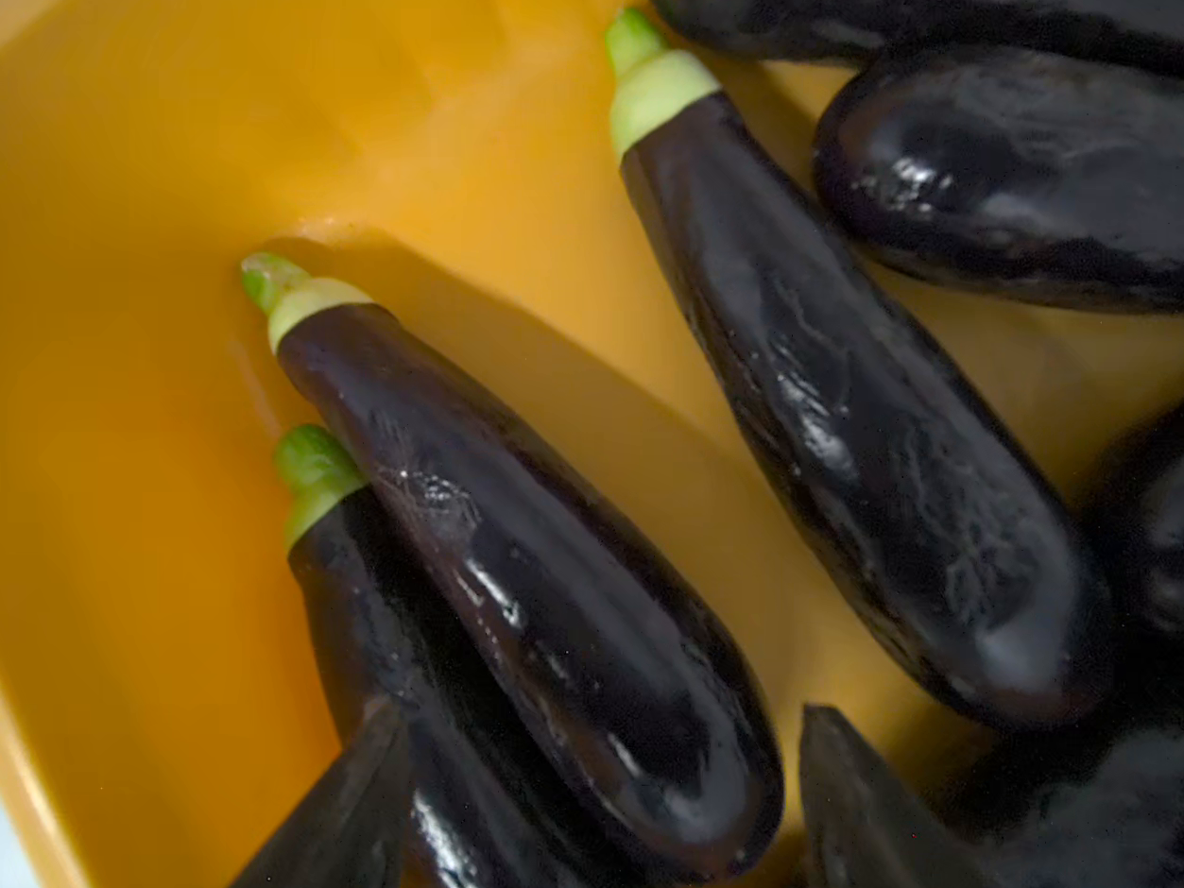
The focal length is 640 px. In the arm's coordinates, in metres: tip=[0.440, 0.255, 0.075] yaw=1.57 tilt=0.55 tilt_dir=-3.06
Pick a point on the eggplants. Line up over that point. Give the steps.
Eggplants: pixel (882, 435)
Spot straight below the gripper: (594, 717)
Offset right in the picture ≈ 0.051 m
Offset up in the picture ≈ 0.045 m
Picture right, in the arm's axes = (cos(yaw), sin(yaw)) = (cos(1.57), sin(1.57)) = (0.001, 1.000)
Picture up, in the arm's axes = (-sin(yaw), cos(yaw)) = (-1.000, 0.001)
Move = offset right * picture right + offset up * picture up = 0.051 * (0.001, 1.000) + 0.045 * (-1.000, 0.001) = (-0.045, 0.051) m
Goal = tip + move = (0.440, 0.255) + (-0.045, 0.051) = (0.395, 0.306) m
Length of the move = sqrt((-0.045)^2 + 0.051^2) = 0.068 m
Lined up already (within 0.02 m)? 0.068 >= 0.02, so no
